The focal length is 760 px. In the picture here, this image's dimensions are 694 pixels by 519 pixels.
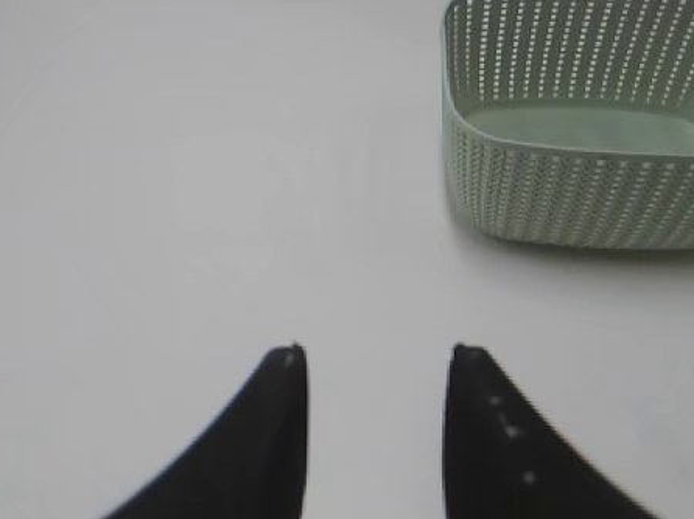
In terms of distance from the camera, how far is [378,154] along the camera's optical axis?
0.518 m

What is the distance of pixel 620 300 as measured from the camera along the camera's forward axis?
0.437 meters

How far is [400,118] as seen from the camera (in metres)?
0.541

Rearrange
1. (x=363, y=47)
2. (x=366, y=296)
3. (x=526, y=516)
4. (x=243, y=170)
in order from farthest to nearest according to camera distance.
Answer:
1. (x=363, y=47)
2. (x=243, y=170)
3. (x=366, y=296)
4. (x=526, y=516)

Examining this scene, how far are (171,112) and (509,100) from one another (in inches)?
9.69

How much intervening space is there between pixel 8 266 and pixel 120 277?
69 mm

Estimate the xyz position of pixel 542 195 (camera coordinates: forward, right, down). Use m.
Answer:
(0.412, 0.106, -0.035)

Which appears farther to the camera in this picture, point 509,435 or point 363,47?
point 363,47

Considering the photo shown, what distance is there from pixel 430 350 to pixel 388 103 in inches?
8.32

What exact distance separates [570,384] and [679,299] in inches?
3.55

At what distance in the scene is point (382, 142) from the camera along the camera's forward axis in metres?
0.526

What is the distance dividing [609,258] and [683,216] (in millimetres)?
49

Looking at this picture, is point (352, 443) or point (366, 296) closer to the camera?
point (352, 443)

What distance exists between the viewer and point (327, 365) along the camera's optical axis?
1.361 ft

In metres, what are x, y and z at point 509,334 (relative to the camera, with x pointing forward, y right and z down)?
(0.424, 0.090, 0.041)

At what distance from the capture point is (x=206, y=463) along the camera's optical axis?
0.086 meters

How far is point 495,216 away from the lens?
443 mm

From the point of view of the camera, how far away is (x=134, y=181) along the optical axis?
20.02 inches

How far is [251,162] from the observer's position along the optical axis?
20.34 inches

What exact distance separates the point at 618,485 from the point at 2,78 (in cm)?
50.7

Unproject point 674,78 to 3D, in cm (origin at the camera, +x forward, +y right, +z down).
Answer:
(52.3, 22.8, -12.6)

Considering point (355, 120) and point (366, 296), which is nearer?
point (366, 296)

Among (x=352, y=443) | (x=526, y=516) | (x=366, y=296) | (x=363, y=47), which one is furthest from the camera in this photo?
(x=363, y=47)
